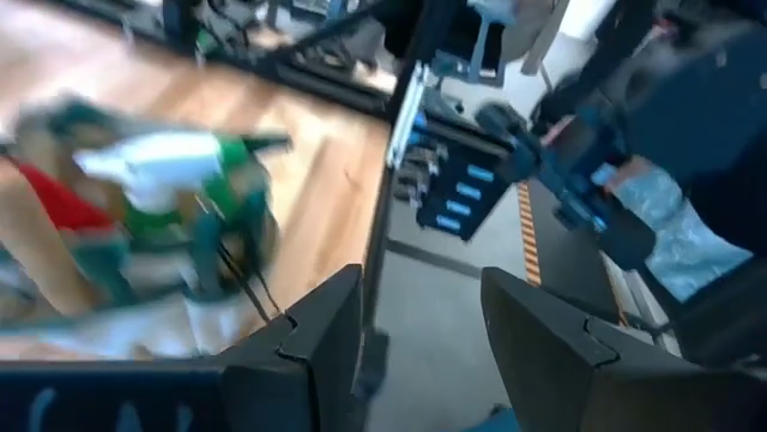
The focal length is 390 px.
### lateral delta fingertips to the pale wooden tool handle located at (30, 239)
Left 178 mm.

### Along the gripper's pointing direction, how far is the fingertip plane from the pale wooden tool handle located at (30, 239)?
~70 mm.

